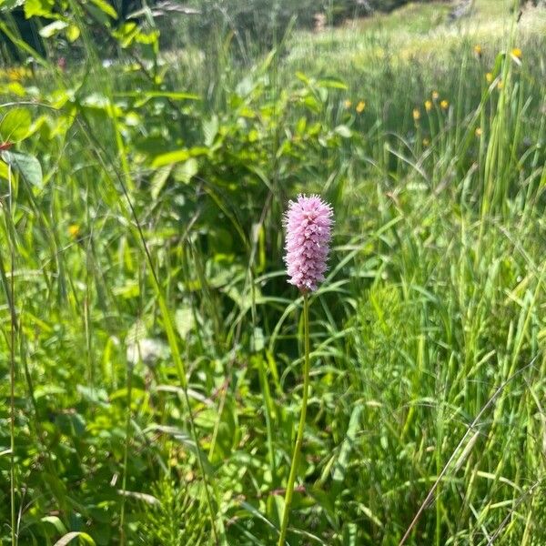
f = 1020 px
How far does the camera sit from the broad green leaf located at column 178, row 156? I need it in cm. about 97.5 cm
